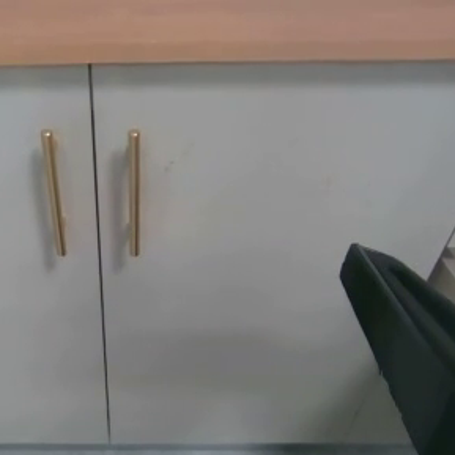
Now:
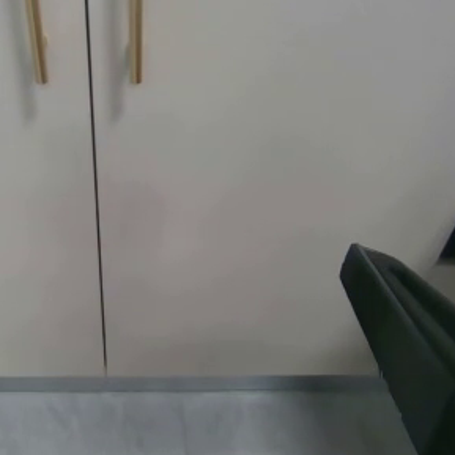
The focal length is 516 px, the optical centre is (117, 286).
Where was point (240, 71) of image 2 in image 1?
[217, 241]
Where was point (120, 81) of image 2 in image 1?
[122, 245]
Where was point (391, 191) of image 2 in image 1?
[343, 317]
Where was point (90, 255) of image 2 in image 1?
[97, 359]
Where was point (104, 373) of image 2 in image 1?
[107, 440]
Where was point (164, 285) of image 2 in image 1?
[158, 380]
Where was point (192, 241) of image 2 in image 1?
[182, 350]
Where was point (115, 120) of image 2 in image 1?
[119, 271]
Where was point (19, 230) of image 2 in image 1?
[39, 342]
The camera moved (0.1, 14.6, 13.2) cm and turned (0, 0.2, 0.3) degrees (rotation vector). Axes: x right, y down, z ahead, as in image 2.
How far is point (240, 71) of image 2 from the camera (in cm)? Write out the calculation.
Match in image 1: (217, 241)
Lens distortion: small
Corrected for the turn = (217, 241) rotated by (0, -0.2, -0.3) degrees = (215, 241)
Disparity in y = 241 - 71 = 170 px
Pixels from centre = 241 - 286 = -45 px
Depth = (focal length * move down - pixels from centre * move ahead) / disparity = (516 * 14.6 - (-45) * 13.2) / 170 = (7533.6 - (-594)) / 170 = 8127.6 / 170 = 47.8 cm
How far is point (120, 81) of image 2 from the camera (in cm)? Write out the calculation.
Match in image 1: (122, 245)
Lens distortion: small
Corrected for the turn = (122, 245) rotated by (0, -0.2, -0.3) degrees = (120, 245)
Disparity in y = 245 - 81 = 164 px
Pixels from centre = 245 - 286 = -41 px
Depth = (focal length * move down - pixels from centre * move ahead) / disparity = (516 * 14.6 - (-41) * 13.2) / 164 = (7533.6 - (-541.2)) / 164 = 8074.8 / 164 = 49.2 cm
